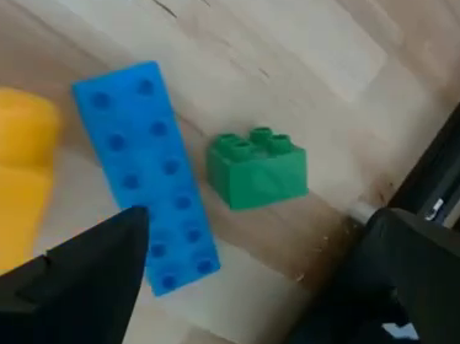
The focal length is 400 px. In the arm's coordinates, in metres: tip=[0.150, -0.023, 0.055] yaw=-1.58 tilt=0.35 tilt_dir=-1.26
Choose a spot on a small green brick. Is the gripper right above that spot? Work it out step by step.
Small green brick: at (256, 164)
Where the gripper would land: (215, 174)
Gap right in the image ≈ 0.014 m
Gap up in the image ≈ 0.005 m
Image right, in the arm's axes = (cos(yaw), sin(yaw)) = (cos(-1.58), sin(-1.58)) = (-0.009, -1.000)
Image up, in the arm's axes = (-sin(yaw), cos(yaw)) = (1.000, -0.009)
Move = gap right × image right + gap up × image up = 0.014 × (-0.009, -1.000) + 0.005 × (1.000, -0.009) = (0.005, -0.014) m
New position = tip + move = (0.150, -0.023) + (0.005, -0.014) = (0.155, -0.037) m
Length of the move = √(0.005² + (-0.014)²) = 0.015 m
Lined up (within 0.02 m)? 0.015 < 0.02, so yes
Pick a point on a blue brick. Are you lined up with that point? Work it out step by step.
Blue brick: at (122, 98)
Where the gripper would land: (215, 174)
Gap right in the image ≈ -0.033 m
Gap up in the image ≈ 0.030 m
Image right, in the arm's axes = (cos(yaw), sin(yaw)) = (cos(-1.58), sin(-1.58)) = (-0.009, -1.000)
Image up, in the arm's axes = (-sin(yaw), cos(yaw)) = (1.000, -0.009)
Move = gap right × image right + gap up × image up = -0.033 × (-0.009, -1.000) + 0.030 × (1.000, -0.009) = (0.030, 0.033) m
New position = tip + move = (0.150, -0.023) + (0.030, 0.033) = (0.180, 0.010) m
Length of the move = √(0.030² + 0.033²) = 0.045 m
Lined up (within 0.02 m)? 0.045 ≥ 0.02, so no
